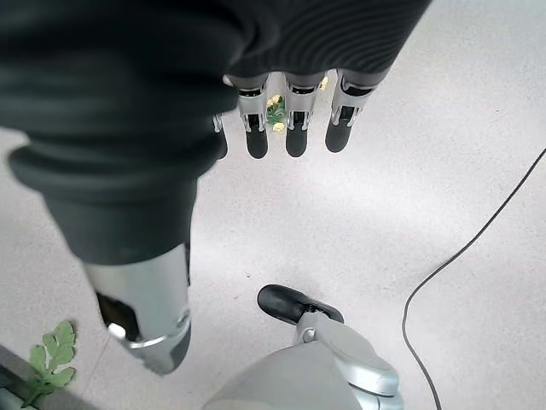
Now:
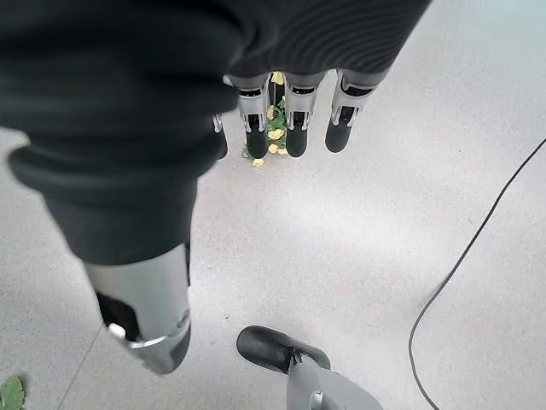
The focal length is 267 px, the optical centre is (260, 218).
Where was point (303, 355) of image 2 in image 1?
[318, 312]
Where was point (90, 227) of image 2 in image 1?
on the gripper
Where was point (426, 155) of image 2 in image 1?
[460, 116]
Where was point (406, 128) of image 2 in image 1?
[440, 86]
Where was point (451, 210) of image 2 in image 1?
[482, 175]
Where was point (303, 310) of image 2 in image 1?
[320, 272]
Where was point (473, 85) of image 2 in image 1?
[518, 37]
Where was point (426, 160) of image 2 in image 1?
[460, 121]
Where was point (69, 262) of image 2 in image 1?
hidden
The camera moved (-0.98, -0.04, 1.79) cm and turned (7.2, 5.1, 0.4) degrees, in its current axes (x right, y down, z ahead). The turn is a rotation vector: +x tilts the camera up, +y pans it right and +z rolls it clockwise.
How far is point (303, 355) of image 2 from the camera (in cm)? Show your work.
Same point in image 1: (318, 312)
Lens distortion: small
Without the rotation = (318, 312) rotated by (-7.2, -5.1, -0.4) degrees = (297, 349)
Shift in x = 297 - 303 = -6 px, too small to triangulate
Depth by eye ≈ 49.2 cm
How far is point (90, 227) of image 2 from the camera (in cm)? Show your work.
Same point in image 1: it moves with the camera, so can't triangulate
Depth by eye ≈ 6.9 cm
